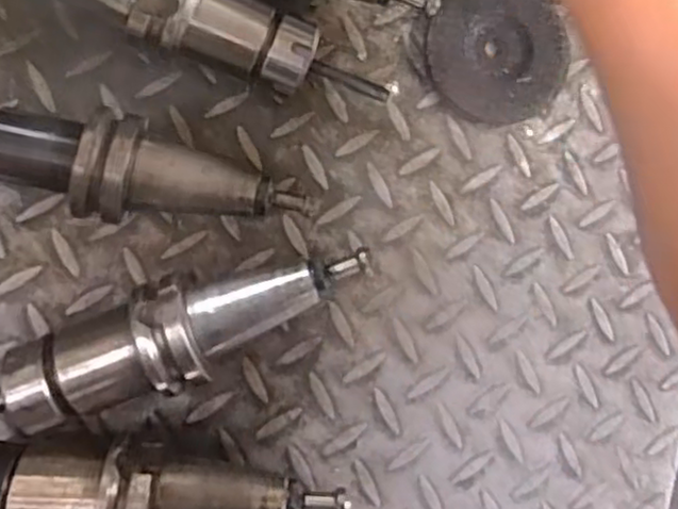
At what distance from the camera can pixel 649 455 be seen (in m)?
0.488

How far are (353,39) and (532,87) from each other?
11.9 centimetres

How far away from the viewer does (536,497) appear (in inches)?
18.93

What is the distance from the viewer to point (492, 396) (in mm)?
472

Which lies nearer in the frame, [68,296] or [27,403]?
[27,403]

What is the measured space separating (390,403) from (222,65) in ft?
0.741

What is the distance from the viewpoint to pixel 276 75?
400mm

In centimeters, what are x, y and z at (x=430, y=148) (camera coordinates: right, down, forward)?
(5.9, -6.8, 45.5)

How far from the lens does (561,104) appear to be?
0.463m

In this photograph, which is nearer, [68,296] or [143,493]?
[143,493]

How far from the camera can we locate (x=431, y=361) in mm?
464

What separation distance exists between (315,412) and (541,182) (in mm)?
201

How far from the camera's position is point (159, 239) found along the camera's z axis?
43.9 centimetres

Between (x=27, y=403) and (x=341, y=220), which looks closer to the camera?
(x=27, y=403)

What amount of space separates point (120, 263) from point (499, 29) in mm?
273

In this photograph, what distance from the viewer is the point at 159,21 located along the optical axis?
379 mm

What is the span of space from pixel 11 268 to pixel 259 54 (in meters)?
0.187

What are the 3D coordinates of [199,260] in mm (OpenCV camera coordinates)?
(-82, 1, 444)

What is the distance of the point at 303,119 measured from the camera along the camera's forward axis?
445mm

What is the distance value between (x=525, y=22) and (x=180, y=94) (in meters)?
0.222

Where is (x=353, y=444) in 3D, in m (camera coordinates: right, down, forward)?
(0.010, 0.111, 0.464)
